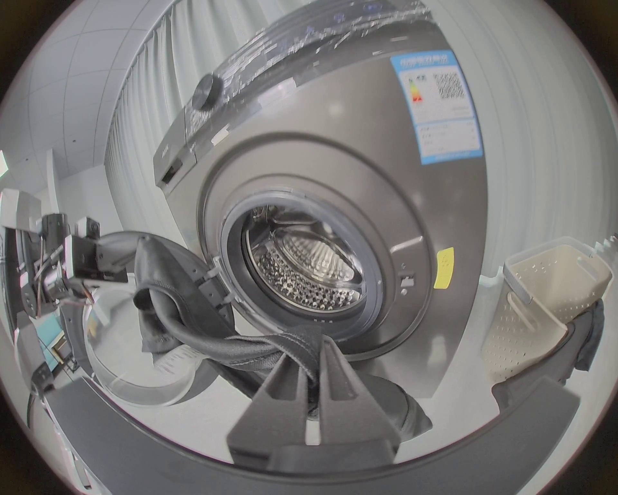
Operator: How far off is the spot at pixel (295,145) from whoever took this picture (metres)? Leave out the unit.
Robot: 0.181
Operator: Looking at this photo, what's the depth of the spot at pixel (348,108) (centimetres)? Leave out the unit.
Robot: 13.7
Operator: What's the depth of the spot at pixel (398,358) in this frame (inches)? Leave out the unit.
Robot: 10.6
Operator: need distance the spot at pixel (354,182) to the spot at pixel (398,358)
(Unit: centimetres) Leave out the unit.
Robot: 33.2
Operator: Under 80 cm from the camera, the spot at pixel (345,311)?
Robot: yes
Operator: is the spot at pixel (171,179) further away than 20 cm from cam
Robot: yes
